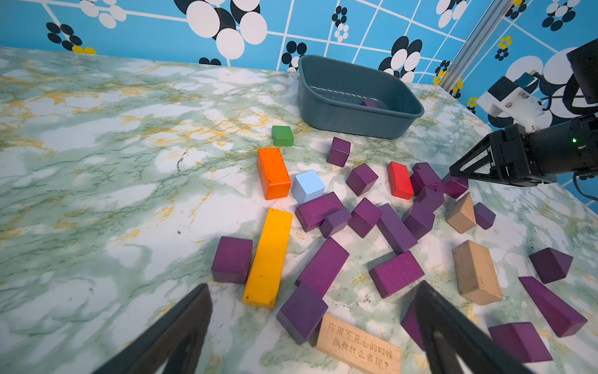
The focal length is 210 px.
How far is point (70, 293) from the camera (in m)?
0.166
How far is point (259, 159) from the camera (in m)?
0.272
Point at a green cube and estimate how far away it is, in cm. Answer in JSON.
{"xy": [283, 138], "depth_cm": 32.9}
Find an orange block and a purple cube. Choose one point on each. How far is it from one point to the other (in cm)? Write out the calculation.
Orange block: pixel (272, 172), depth ≈ 25.9 cm
Purple cube: pixel (233, 251), depth ≈ 19.0 cm
Difference in the image plane ≈ 7.2 cm
Depth difference = 25.9 − 19.0 = 6.9 cm
Straight-line distance = √(difference in the image plane² + depth difference²) = √(7.2² + 6.9²) = 10.0 cm
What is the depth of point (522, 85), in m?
0.599
